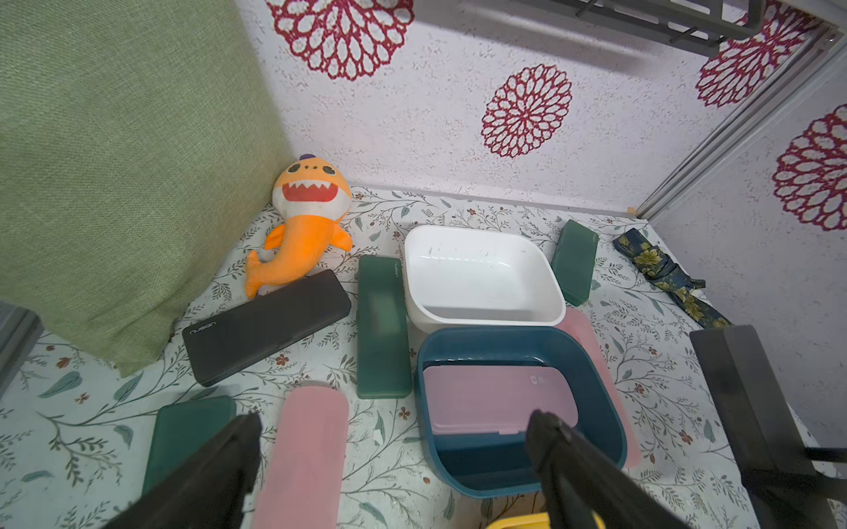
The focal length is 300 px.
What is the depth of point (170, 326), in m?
0.348
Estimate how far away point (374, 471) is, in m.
0.326
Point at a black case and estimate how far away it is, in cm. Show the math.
Pixel: (239, 337)
Endpoints: (253, 300), (278, 350)
Apparent size = sqrt((278 - 253)^2 + (350 - 300)^2) = 56 px
Real size: about 7.0 cm
Distance = focal length * real size / apparent size = 300 * 7.0 / 56 = 37.5 cm
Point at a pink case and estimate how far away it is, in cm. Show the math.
Pixel: (298, 498)
Endpoints: (271, 455), (343, 465)
Apparent size = sqrt((343 - 271)^2 + (465 - 455)^2) = 73 px
Real size: about 7.5 cm
Distance = focal length * real size / apparent size = 300 * 7.5 / 73 = 30.8 cm
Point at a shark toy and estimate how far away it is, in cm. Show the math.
Pixel: (313, 199)
Endpoints: (288, 282), (332, 165)
Apparent size = sqrt((332 - 288)^2 + (282 - 165)^2) = 125 px
Real size: about 18.0 cm
Distance = focal length * real size / apparent size = 300 * 18.0 / 125 = 43.2 cm
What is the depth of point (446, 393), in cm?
36.6
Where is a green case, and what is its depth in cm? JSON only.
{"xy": [384, 381], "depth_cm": 36.5}
